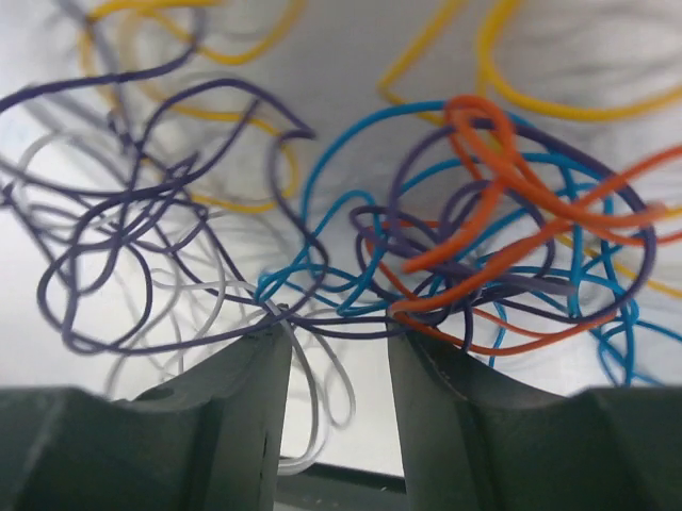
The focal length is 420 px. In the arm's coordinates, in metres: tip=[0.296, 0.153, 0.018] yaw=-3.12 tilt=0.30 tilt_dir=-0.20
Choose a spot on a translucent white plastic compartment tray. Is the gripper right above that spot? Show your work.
Translucent white plastic compartment tray: pixel (373, 31)
Where the gripper would land: (354, 258)
Offset right in the image: about 0.004 m
Offset up in the image: about 0.085 m
Image right, in the arm's axes = (cos(yaw), sin(yaw)) = (cos(-3.12), sin(-3.12)) = (-1.000, -0.022)
Image up, in the arm's axes = (-sin(yaw), cos(yaw)) = (0.022, -1.000)
Move = offset right * image right + offset up * image up = 0.004 * (-1.000, -0.022) + 0.085 * (0.022, -1.000) = (-0.002, -0.085) m
Goal = tip + move = (0.296, 0.153) + (-0.002, -0.085) = (0.294, 0.068) m
Length of the move = sqrt((-0.002)^2 + (-0.085)^2) = 0.085 m
Lined up (within 0.02 m)? 0.085 >= 0.02, so no
